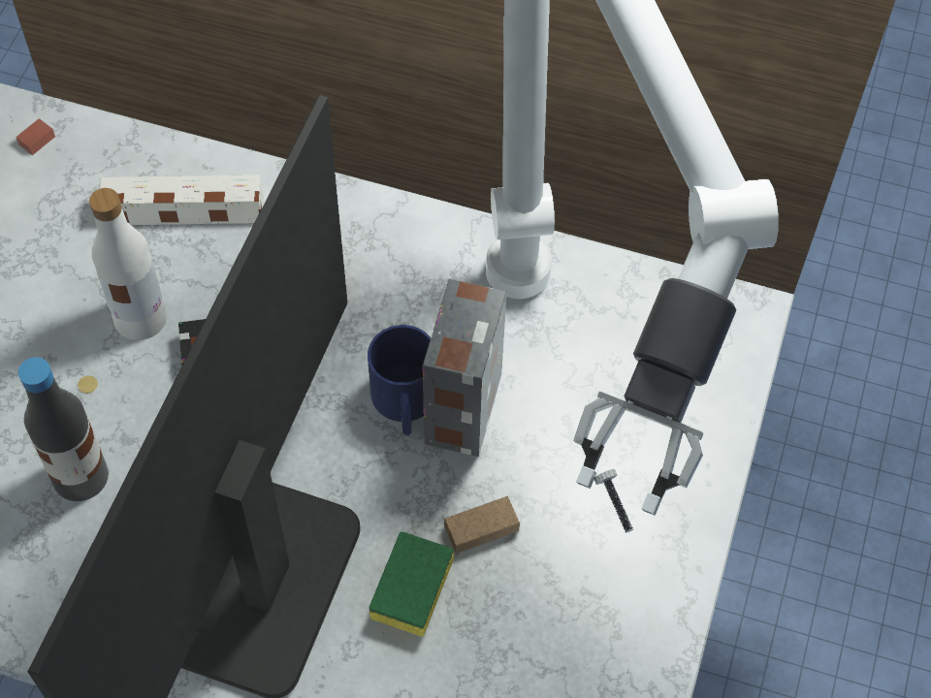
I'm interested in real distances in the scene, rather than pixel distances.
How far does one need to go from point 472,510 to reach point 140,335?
43.2 centimetres

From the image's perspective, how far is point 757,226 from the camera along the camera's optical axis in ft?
4.436

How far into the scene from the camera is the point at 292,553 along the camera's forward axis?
5.633 ft

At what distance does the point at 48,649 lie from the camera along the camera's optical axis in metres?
1.177

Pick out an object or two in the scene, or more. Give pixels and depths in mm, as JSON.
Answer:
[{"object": "block", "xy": [35, 137], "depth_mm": 1977}, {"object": "bottle", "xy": [61, 434], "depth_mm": 1632}]

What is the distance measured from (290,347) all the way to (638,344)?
0.369 metres

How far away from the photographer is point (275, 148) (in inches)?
89.26

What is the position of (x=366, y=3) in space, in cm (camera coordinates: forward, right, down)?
(194.9, -11.8, -40.9)

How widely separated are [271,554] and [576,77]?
69.5 cm

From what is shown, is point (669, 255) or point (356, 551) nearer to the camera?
point (356, 551)

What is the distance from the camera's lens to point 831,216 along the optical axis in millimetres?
2874

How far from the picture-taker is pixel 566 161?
2.088m

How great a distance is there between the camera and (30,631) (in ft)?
5.516

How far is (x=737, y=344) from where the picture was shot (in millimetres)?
1861

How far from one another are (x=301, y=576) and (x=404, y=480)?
156 mm

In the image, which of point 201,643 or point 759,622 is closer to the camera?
point 201,643

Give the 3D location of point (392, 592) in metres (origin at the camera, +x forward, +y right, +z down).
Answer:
(1.674, -0.074, 0.248)
